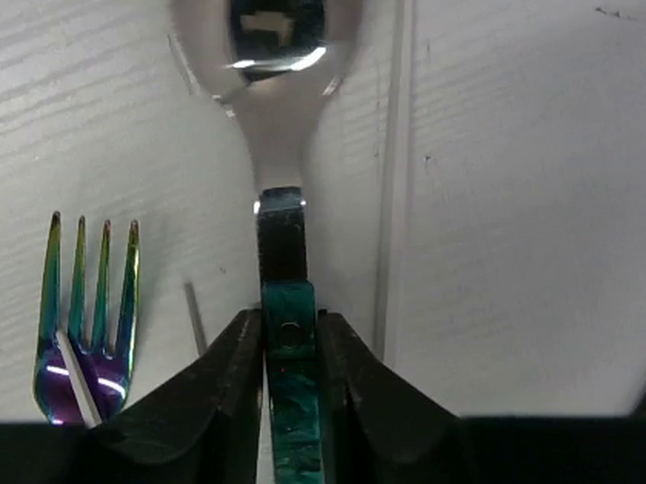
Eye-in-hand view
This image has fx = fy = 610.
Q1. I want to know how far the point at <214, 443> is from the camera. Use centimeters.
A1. 6.9 cm

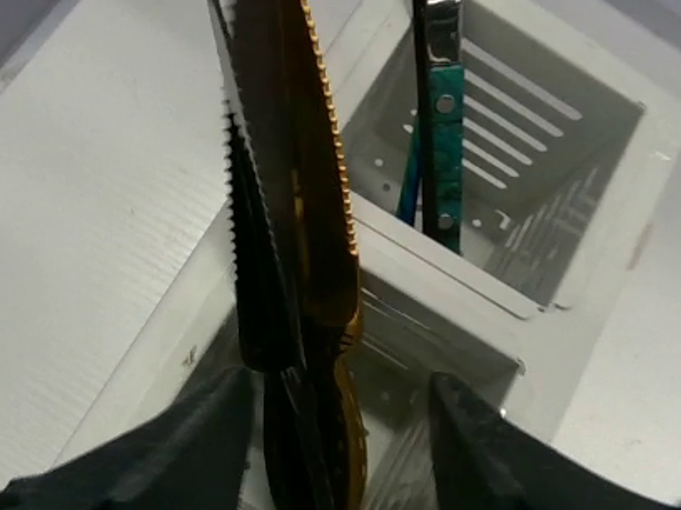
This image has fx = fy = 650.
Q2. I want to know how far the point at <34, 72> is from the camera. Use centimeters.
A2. 31.2 cm

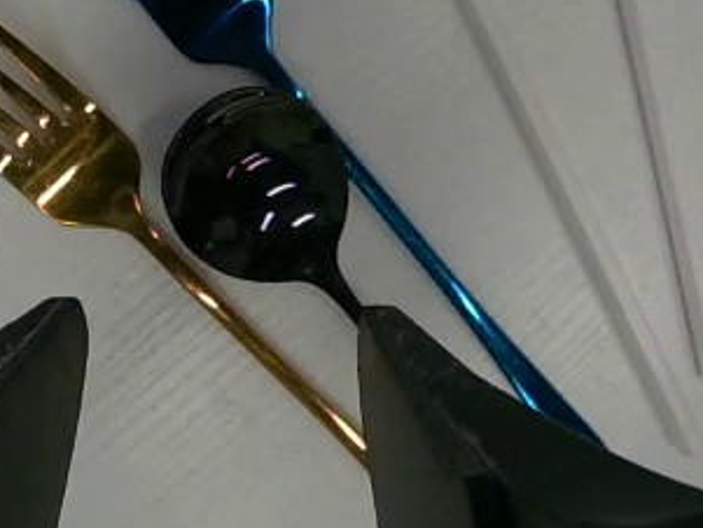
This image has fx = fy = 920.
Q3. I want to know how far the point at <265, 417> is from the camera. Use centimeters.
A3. 22.0 cm

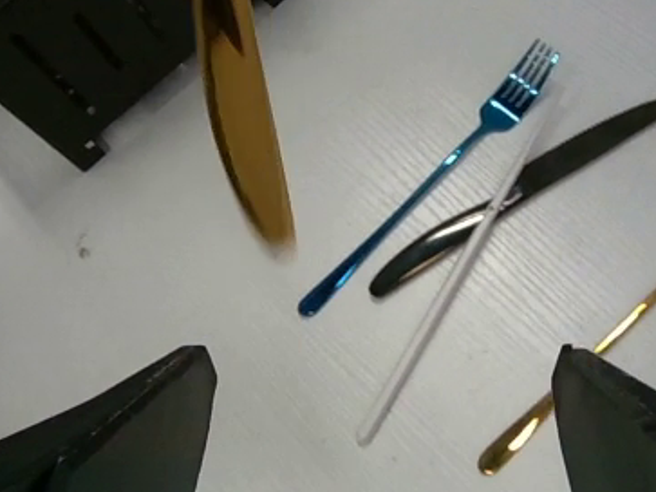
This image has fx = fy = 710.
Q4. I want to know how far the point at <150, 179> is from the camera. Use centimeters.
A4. 46.3 cm

